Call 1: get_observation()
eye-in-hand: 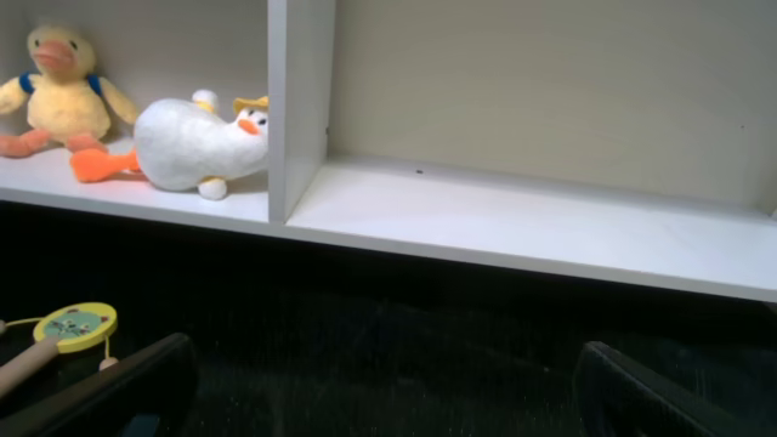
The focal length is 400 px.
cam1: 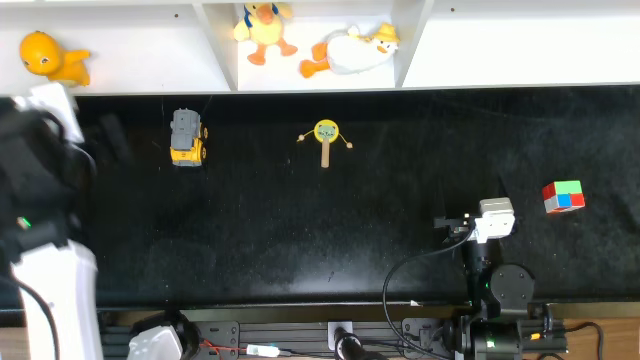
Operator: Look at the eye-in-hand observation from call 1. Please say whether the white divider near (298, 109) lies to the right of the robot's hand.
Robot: No.
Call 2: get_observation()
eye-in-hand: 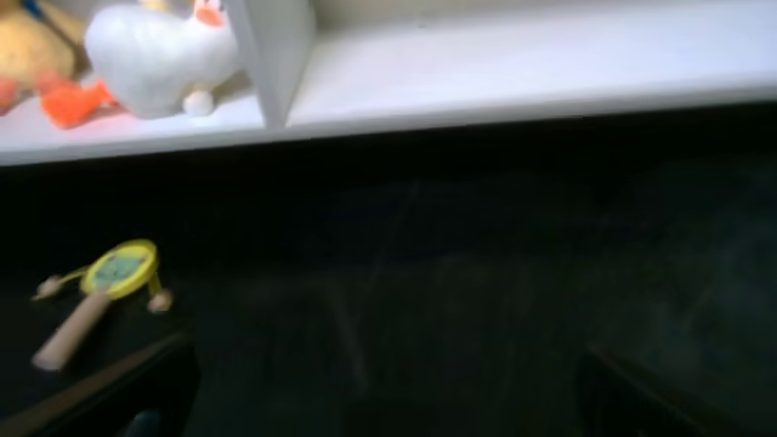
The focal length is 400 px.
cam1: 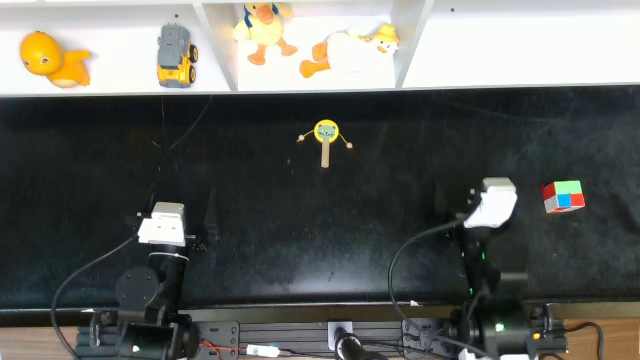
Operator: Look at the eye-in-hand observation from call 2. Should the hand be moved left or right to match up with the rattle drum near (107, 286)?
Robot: Left.
